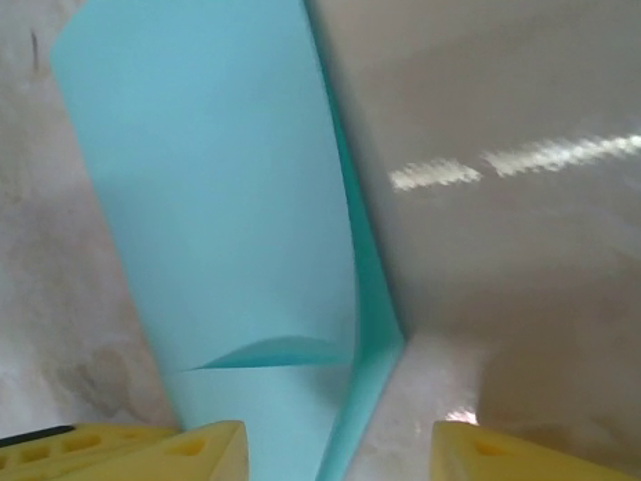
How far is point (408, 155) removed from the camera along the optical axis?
0.307 feet

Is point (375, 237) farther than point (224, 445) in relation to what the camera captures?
Yes

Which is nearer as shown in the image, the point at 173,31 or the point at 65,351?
the point at 173,31

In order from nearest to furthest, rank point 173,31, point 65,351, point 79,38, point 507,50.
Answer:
point 507,50 < point 173,31 < point 79,38 < point 65,351

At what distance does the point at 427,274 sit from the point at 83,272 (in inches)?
5.09

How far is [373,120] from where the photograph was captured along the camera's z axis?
9.7 centimetres

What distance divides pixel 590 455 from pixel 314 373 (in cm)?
5.8

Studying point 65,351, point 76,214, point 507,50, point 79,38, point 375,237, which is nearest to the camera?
point 507,50

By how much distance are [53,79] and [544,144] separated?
0.14 m

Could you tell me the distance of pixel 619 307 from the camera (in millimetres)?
77

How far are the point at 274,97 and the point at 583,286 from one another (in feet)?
0.22

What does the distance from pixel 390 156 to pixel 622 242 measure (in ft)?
0.13

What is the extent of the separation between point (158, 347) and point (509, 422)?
0.349 ft

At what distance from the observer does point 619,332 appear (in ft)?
0.26

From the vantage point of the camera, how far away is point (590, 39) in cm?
7.2

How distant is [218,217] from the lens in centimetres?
13.0

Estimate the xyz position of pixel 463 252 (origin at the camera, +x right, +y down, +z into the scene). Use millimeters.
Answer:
(24, 2, 91)

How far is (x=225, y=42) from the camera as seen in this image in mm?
115

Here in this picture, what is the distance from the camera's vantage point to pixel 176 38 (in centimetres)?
12.4

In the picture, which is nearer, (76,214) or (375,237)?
(375,237)

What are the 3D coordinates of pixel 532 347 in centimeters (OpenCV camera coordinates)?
(3.5, 1.7, 8.7)

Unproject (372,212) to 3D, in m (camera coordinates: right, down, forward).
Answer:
(0.010, -0.005, 0.102)

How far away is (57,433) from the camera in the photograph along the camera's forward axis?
16.3 centimetres
